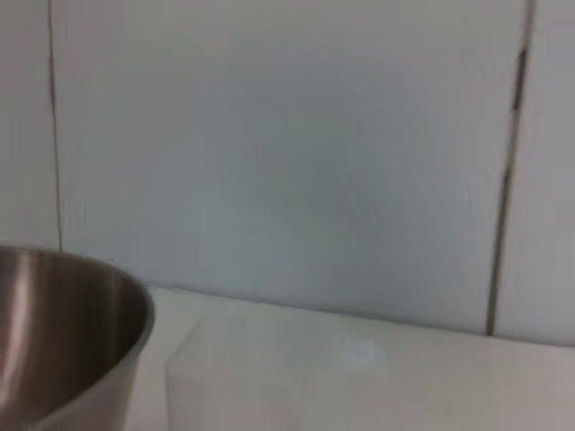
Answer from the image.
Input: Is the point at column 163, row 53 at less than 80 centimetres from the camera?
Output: Yes.
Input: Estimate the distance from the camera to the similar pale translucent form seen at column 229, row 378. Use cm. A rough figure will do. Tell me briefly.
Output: Depth: 34 centimetres.
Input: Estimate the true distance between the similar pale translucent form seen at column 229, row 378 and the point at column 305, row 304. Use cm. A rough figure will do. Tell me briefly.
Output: 14 centimetres
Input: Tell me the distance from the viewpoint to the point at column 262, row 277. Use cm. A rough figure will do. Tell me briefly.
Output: The point at column 262, row 277 sits about 48 centimetres away.
